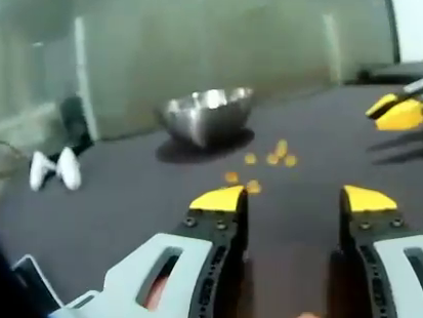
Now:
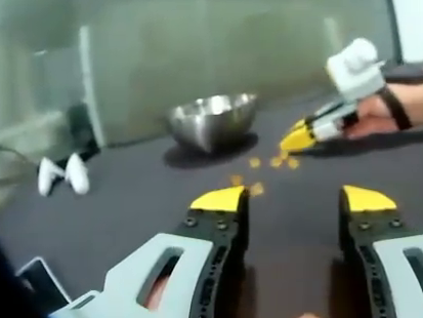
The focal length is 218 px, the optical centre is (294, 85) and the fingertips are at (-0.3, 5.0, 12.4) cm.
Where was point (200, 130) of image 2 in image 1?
[194, 125]
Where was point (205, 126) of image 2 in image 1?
[200, 121]
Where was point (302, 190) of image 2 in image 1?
[301, 189]
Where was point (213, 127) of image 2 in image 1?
[208, 122]
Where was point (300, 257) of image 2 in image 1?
[299, 260]
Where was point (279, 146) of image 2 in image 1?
[275, 142]
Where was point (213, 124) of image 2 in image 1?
[208, 119]
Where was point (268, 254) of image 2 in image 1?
[267, 252]
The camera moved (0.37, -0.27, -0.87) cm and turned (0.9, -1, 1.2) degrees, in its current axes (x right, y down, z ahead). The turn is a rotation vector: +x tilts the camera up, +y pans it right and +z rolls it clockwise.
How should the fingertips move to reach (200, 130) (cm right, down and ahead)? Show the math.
Match in image 1: (194, 125)
Lens distortion: too large to triangulate
Depth ~ 32.3 cm
Right of the camera ~ -15.3 cm
Down from the camera ~ 7.3 cm
From the fingertips = (right, down, depth) - fingertips = (-15.3, 7.3, 32.3) - (-0.3, 5.0, 12.4) = (-15.0, 2.3, 19.9) cm
Is that point where the fingertips would close? no
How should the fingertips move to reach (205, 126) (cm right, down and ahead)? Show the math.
Match in image 1: (200, 121)
Lens distortion: small
Without the rotation = (200, 121) rotated by (-0.9, 1, -1.2) degrees = (205, 126)
Shift in x = 205 - 205 = 0 px, too small to triangulate
Depth ~ 32.2 cm
Right of the camera ~ -14.3 cm
Down from the camera ~ 6.5 cm
From the fingertips = (right, down, depth) - fingertips = (-14.3, 6.5, 32.2) - (-0.3, 5.0, 12.4) = (-14.0, 1.5, 19.8) cm
Is that point where the fingertips would close? no
